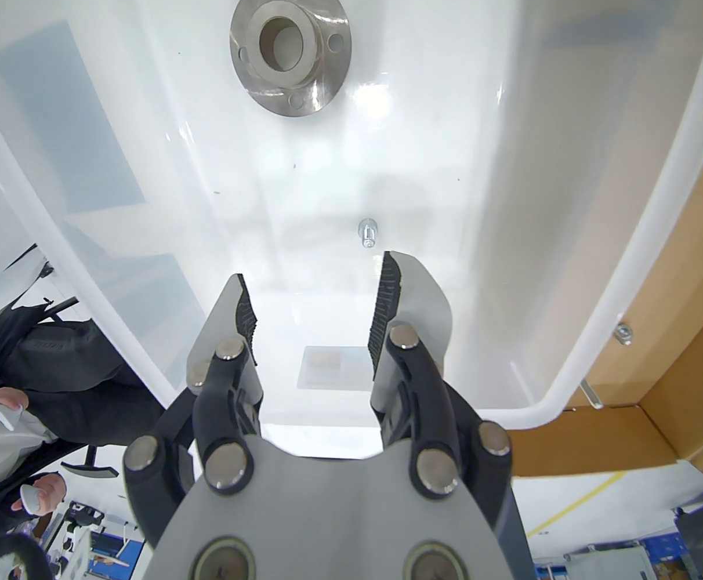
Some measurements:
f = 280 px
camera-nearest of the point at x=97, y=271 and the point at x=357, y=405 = The point at x=97, y=271
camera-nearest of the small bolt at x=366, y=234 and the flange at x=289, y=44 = The flange
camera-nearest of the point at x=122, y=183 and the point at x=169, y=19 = The point at x=169, y=19
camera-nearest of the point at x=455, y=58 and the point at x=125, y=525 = The point at x=455, y=58
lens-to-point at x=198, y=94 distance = 0.136m
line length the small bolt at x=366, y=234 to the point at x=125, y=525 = 6.497m
